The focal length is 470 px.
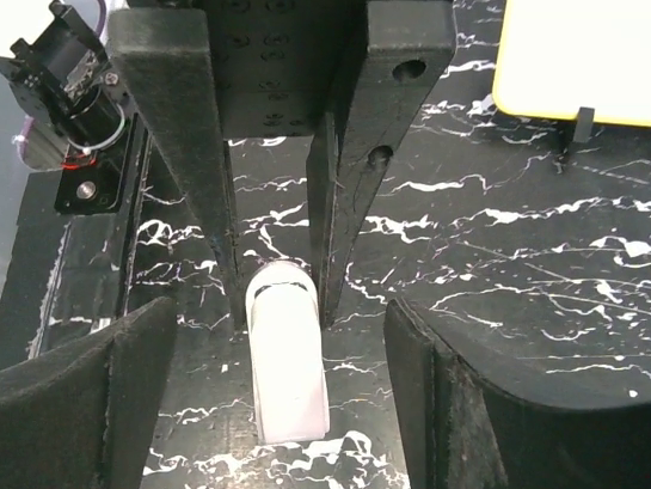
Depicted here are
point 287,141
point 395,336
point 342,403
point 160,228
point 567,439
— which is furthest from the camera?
point 287,141

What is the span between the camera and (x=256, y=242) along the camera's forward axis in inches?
17.20

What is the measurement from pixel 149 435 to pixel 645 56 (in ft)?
1.588

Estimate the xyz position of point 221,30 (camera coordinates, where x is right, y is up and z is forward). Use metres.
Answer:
(-0.024, 0.050, 0.109)

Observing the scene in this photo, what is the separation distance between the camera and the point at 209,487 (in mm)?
352

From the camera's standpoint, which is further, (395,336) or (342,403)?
(342,403)

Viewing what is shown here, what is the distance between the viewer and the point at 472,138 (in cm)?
46.2

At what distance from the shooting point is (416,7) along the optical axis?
108 mm

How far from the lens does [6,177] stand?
1.644ft

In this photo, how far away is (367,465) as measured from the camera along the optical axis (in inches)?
13.74

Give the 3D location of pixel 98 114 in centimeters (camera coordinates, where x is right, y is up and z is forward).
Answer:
(-22.4, 12.8, 45.5)

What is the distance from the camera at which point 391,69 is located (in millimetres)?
111

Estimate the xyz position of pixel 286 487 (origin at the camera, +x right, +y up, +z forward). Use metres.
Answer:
(-0.030, -0.182, 0.347)

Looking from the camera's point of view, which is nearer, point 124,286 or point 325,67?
point 325,67

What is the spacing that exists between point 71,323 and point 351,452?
27.7 cm

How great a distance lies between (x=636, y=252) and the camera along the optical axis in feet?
1.312

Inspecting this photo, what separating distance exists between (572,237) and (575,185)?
5.2 cm

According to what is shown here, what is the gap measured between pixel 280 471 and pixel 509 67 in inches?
15.63

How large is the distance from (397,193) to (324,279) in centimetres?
28.7

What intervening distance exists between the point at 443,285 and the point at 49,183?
41.7 cm

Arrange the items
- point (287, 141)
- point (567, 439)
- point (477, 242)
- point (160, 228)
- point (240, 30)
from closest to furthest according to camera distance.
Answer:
point (567, 439) → point (240, 30) → point (477, 242) → point (160, 228) → point (287, 141)

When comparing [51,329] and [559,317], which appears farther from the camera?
[51,329]

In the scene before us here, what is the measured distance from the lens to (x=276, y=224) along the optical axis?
1.452 feet
